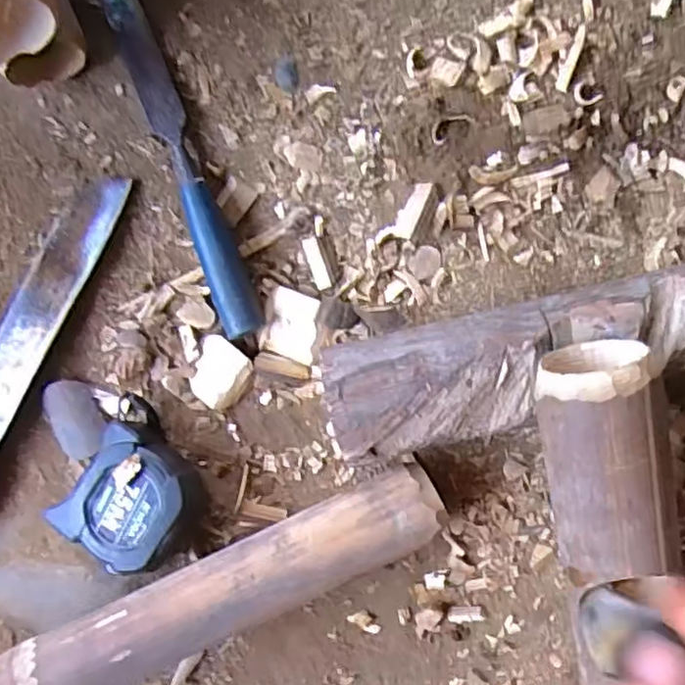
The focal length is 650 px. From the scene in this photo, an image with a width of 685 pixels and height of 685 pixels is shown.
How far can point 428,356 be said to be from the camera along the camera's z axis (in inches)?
14.45

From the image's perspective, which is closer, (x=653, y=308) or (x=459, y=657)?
(x=653, y=308)

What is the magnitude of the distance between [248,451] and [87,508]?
0.107 meters

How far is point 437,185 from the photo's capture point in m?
0.421

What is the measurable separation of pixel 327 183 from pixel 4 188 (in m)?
0.216

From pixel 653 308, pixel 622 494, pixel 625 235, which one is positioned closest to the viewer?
pixel 622 494

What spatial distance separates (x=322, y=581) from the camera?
1.237 ft

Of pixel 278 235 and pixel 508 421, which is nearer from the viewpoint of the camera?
pixel 508 421

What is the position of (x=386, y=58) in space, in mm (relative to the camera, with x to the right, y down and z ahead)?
(27, -174, 421)

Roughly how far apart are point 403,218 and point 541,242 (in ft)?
0.288

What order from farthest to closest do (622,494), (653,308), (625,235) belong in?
(625,235)
(653,308)
(622,494)

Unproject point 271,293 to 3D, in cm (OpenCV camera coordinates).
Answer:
(-4.7, -3.2, 43.4)

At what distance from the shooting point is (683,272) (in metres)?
0.377

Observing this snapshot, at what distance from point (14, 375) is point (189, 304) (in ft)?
0.421

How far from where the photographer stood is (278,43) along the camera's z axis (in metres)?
0.422

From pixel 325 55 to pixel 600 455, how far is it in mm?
288

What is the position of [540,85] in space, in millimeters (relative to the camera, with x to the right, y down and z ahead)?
(118, -152, 408)

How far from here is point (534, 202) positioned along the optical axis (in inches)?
16.36

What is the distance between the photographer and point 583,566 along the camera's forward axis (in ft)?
1.121

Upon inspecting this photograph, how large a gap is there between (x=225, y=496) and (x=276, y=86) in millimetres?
267

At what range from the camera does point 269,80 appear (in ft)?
1.388

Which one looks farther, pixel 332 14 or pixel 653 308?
pixel 332 14

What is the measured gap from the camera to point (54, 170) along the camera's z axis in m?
0.439
